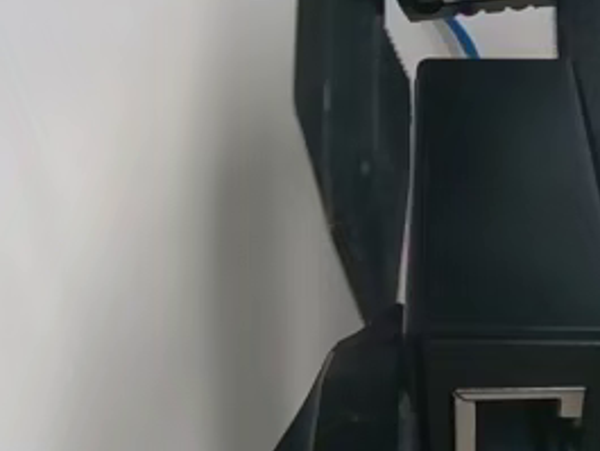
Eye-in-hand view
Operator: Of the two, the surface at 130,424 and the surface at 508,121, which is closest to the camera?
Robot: the surface at 508,121
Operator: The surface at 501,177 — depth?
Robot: 95 millimetres
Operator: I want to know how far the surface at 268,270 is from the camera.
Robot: 289 millimetres
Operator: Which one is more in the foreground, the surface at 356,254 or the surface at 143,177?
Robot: the surface at 356,254
